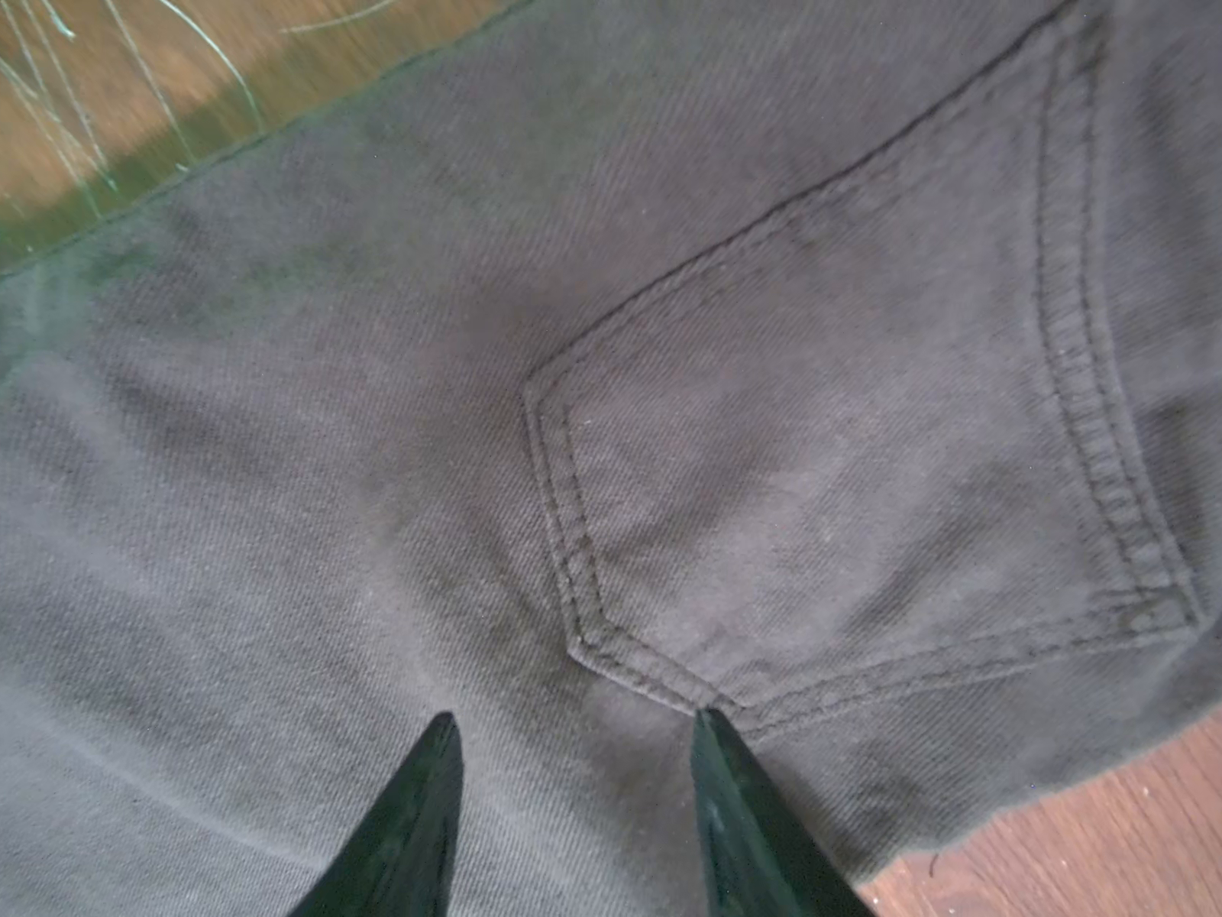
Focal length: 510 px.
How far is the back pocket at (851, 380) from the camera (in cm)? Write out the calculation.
Physical size ≈ 13.0 cm
Edges: (531, 442), (1106, 332)
Size in the image = √((1106 - 531)² + (442 - 332)²) = 585 px
Depth = focal length × physical size / size in the image = 510 × 13.0 / 585 = 11.3 cm
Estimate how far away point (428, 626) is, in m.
0.135
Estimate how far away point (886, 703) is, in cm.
13.7
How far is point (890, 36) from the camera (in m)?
0.106
